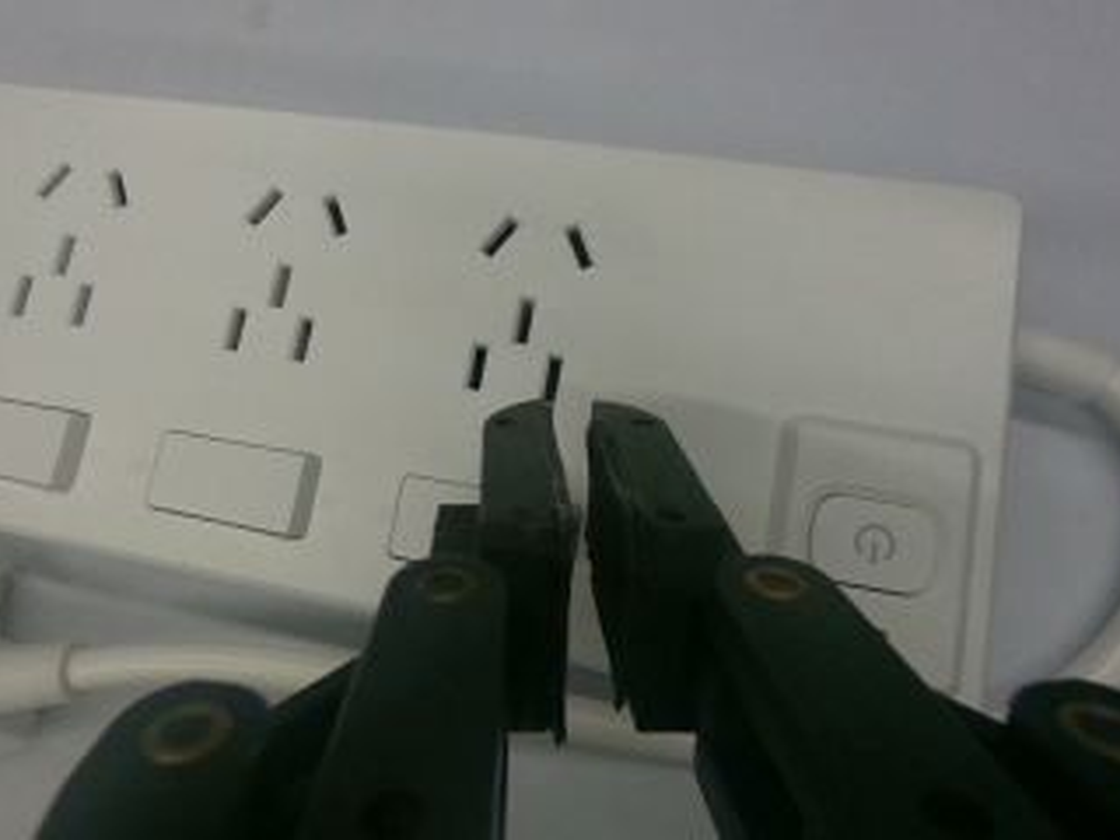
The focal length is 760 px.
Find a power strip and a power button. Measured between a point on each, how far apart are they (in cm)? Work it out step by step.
Power strip: pixel (190, 313), depth ≈ 13.6 cm
Power button: pixel (873, 540), depth ≈ 11.3 cm
Offset across the image ≈ 11.7 cm
Depth offset = 13.6 − 11.3 = 2.3 cm
Total distance = √(offset across the image² + depth offset²) = √(11.7² + 2.3²) = 11.9 cm
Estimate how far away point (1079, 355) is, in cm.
13.1
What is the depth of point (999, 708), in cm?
13.0
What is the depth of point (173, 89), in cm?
17.4
